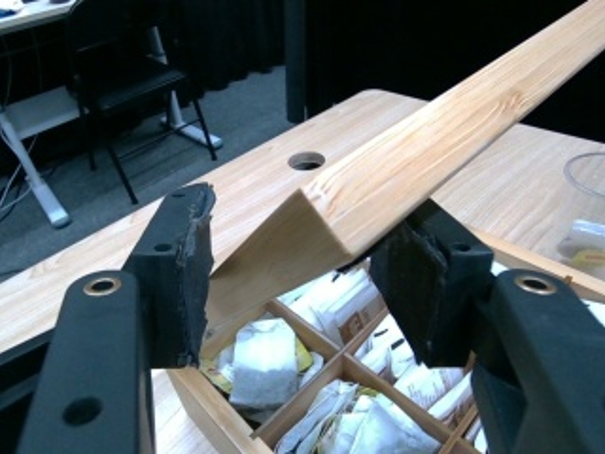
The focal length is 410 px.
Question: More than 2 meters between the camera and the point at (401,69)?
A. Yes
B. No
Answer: B. No

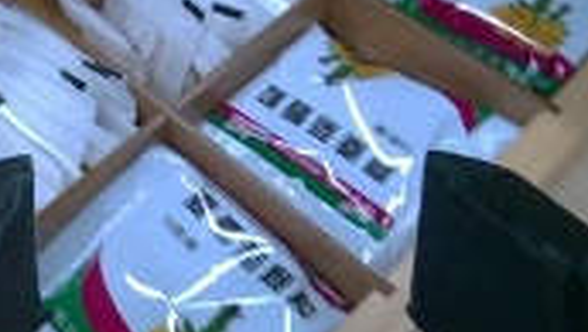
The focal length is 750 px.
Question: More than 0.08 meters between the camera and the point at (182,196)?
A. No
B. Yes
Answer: B. Yes

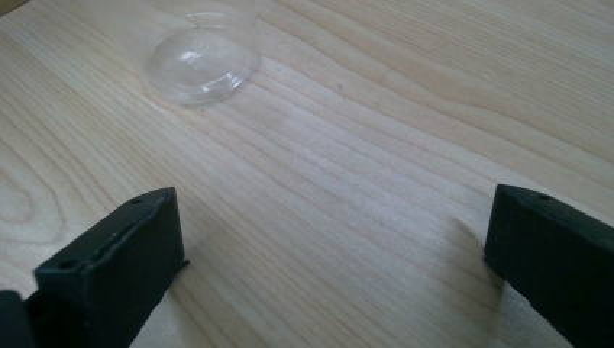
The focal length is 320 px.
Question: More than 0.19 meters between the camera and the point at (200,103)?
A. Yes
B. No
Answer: B. No

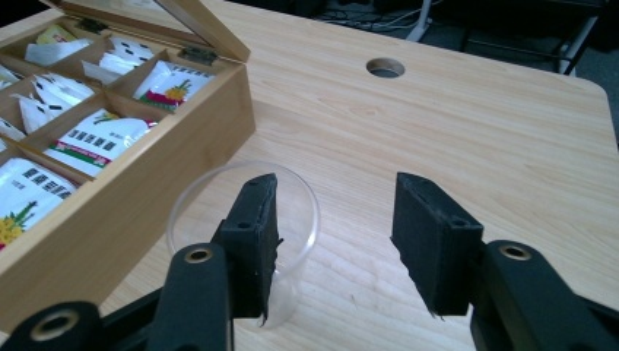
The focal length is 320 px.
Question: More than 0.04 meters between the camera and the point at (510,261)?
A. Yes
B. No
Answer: A. Yes

